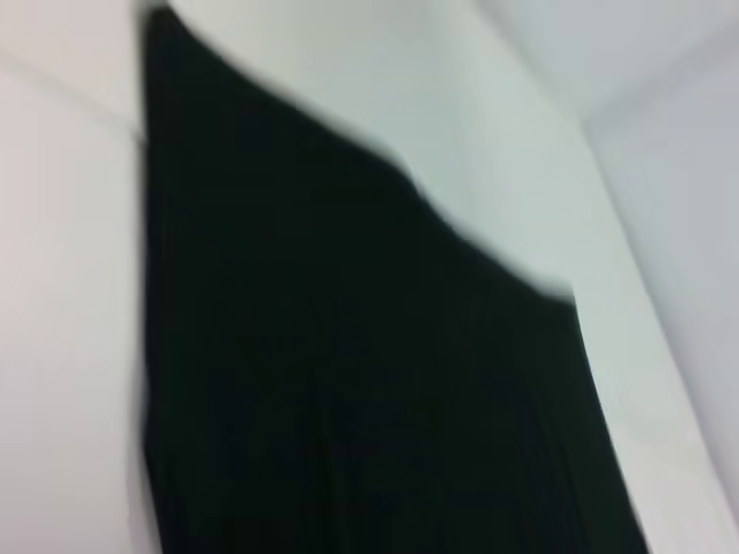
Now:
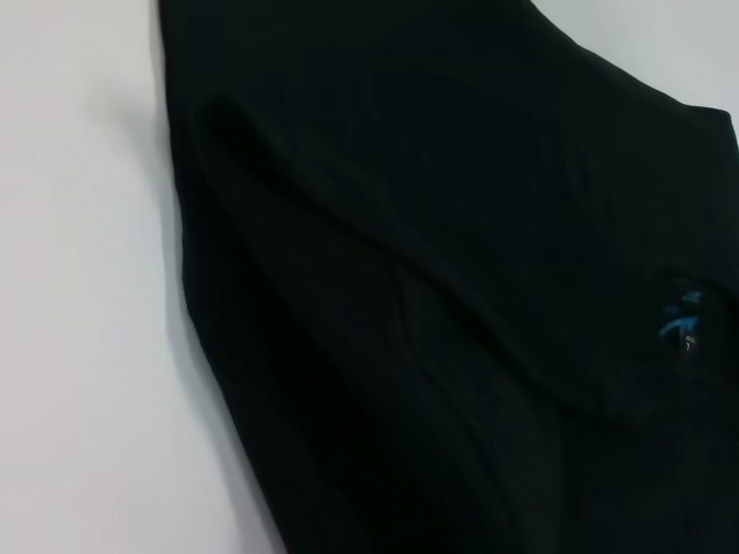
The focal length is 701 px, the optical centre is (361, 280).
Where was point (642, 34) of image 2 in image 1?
[513, 229]
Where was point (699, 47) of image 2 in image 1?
[558, 240]
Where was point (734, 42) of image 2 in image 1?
[590, 234]
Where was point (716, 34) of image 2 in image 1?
[575, 227]
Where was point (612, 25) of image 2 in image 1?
[490, 222]
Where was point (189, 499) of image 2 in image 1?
out of view
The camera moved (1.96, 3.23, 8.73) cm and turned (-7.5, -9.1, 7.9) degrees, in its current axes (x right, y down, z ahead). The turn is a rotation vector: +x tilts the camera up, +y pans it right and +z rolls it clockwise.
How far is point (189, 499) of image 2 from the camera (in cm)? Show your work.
Same point in image 1: out of view, so can't triangulate
Depth by eye ~ 18.3 cm
